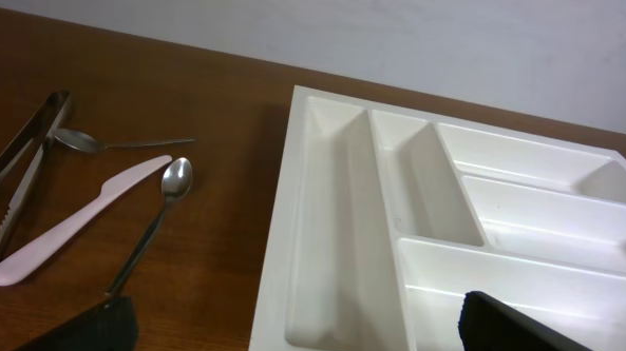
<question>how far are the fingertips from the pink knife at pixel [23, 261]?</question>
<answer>23.4cm.</answer>
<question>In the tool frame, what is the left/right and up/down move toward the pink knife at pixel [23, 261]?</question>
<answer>Move the gripper 19.0cm left and 7.4cm down.</answer>
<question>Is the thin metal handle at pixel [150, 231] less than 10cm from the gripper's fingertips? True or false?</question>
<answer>false</answer>
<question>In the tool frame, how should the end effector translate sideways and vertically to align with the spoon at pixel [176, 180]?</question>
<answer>It's 11.1cm left and 5.5cm down.</answer>
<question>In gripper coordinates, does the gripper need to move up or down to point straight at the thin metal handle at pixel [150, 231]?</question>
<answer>Move down.</answer>
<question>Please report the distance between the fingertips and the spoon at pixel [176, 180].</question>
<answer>My estimate: 24.3cm.</answer>
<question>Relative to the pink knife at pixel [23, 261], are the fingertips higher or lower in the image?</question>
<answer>In the image, the fingertips appear lower than the pink knife at pixel [23, 261].</answer>
